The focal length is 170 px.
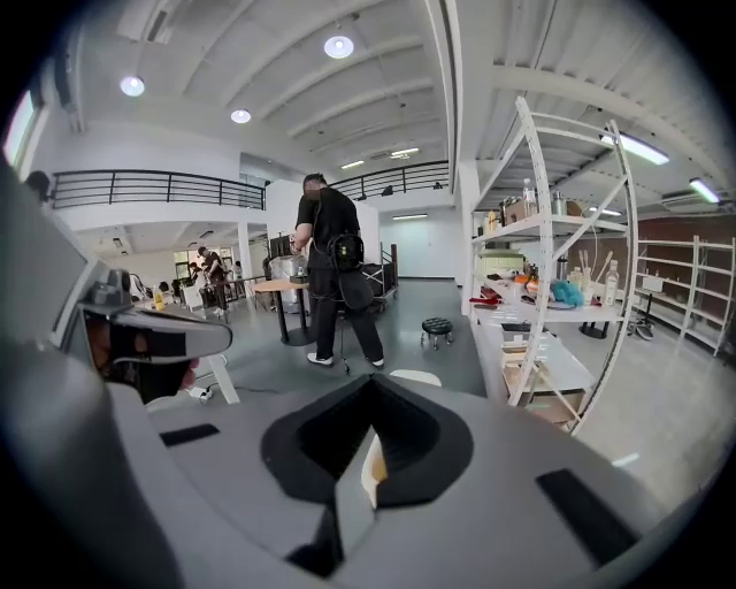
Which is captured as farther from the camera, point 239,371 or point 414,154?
point 414,154

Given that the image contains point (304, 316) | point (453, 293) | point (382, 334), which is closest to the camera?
point (382, 334)

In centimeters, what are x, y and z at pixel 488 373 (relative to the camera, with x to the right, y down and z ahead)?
(107.1, 75.5, 130.7)

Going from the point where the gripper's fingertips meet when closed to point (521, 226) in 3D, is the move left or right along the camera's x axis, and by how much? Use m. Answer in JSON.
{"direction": "right", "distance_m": 0.777}

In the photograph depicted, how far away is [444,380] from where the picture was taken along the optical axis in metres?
1.220

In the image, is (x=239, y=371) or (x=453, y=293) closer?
(x=239, y=371)

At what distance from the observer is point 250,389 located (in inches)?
45.18

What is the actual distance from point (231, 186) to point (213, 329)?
6.643 m

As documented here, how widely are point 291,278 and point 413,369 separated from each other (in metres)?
1.582

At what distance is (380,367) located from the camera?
146.9cm

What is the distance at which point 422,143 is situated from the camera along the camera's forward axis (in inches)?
208.42

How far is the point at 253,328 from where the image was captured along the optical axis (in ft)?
7.954

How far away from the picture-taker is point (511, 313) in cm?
159.2

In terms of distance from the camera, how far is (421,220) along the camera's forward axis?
215.56 inches

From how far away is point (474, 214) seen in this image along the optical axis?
6.847 feet

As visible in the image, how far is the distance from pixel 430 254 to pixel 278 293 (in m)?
4.979

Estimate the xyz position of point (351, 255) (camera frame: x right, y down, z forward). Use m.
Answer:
(-0.128, -0.240, 1.219)

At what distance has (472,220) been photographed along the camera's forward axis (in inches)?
82.19

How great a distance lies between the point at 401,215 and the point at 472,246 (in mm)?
4014

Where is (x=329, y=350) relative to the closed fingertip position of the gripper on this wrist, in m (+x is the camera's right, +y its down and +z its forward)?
(-0.349, 0.488, 1.381)

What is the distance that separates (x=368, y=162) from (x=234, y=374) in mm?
8450

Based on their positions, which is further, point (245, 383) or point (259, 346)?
point (259, 346)

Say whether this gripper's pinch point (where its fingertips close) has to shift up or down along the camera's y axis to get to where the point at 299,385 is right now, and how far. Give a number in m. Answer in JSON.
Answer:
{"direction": "down", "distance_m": 0.722}

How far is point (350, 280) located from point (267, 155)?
6.421 metres

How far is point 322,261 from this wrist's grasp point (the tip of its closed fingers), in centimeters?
124.2

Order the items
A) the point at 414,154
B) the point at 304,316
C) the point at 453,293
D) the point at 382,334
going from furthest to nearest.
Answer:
the point at 414,154 > the point at 453,293 > the point at 304,316 > the point at 382,334

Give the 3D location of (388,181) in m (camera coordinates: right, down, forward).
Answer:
(0.600, -3.483, 5.048)
